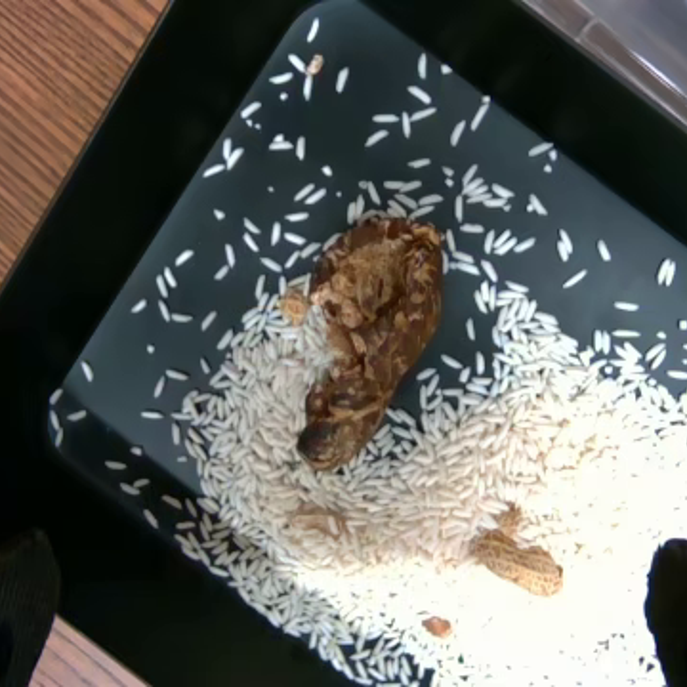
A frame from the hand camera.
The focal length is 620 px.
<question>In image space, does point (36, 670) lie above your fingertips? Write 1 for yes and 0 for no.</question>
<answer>0</answer>
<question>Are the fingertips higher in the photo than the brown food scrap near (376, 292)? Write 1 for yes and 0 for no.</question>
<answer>0</answer>
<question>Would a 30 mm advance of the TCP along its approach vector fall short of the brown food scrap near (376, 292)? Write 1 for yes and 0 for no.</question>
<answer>1</answer>
